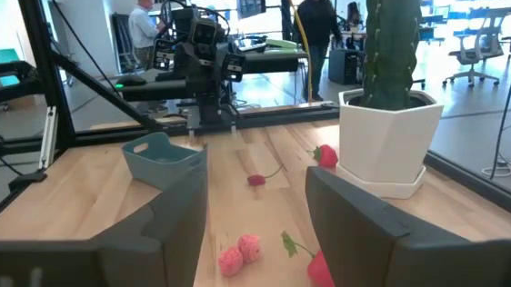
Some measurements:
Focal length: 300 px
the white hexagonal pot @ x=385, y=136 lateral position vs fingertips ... Right 0.19 metres
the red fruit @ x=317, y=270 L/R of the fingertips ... Right
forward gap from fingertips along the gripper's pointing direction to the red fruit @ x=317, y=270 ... 0.12 metres
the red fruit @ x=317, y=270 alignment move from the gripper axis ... Right 0.07 metres, then down 0.18 metres
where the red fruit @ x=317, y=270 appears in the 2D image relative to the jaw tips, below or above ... Below
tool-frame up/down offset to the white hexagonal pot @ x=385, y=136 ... Down 0.10 metres
